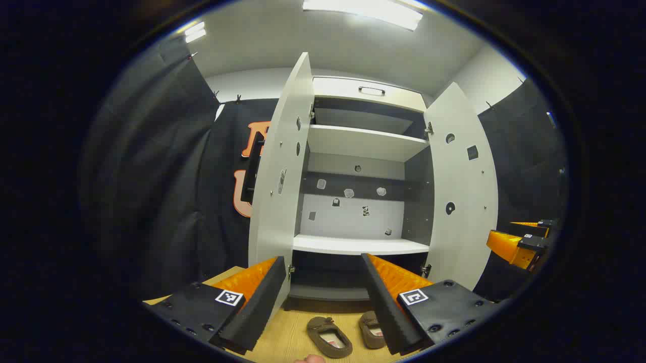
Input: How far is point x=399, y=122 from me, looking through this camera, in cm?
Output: about 72.2 centimetres
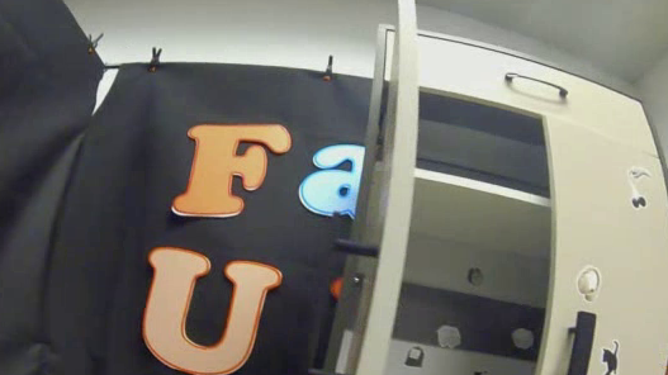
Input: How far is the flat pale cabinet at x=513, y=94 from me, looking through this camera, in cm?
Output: about 63.8 centimetres
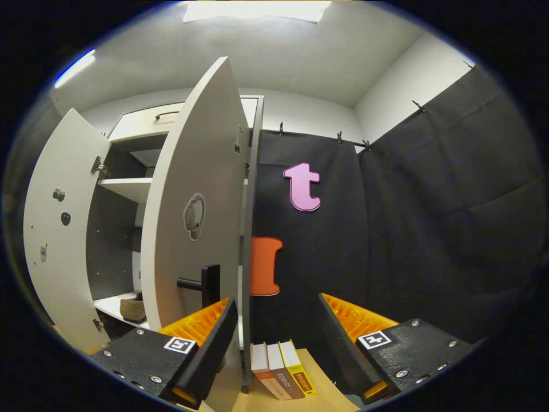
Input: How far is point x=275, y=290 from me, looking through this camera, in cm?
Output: about 72.2 centimetres
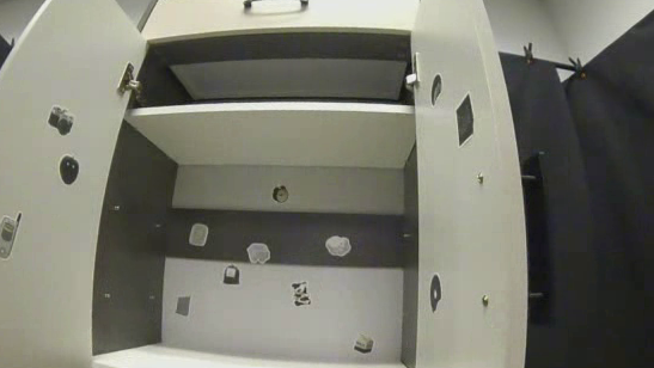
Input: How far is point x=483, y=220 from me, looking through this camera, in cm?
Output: about 26.6 centimetres
